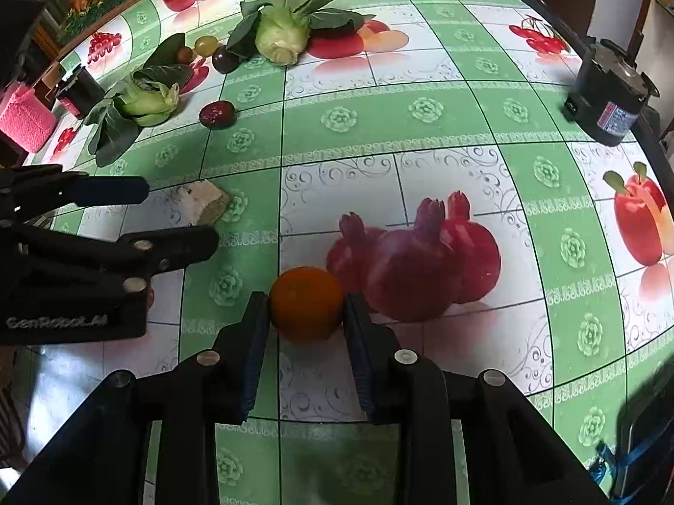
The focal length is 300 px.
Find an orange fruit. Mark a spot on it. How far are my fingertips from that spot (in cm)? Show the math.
Where the fingertips would meet: pixel (306, 306), depth ~ 12.9 cm
Orange fruit: pixel (305, 298), depth ~ 11.0 cm
Ahead = object depth - fingertip depth = 11.0 - 12.9 = -1.9 cm
Right of the fingertips ~ 0.0 cm
Down from the fingertips ~ -0.9 cm
Distance = sqrt(ahead**2 + right**2 + down**2) = sqrt((-1.9)**2 + 0.0**2 + (-0.9)**2) = 2.1 cm
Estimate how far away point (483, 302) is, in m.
0.121
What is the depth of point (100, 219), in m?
0.211
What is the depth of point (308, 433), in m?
0.115
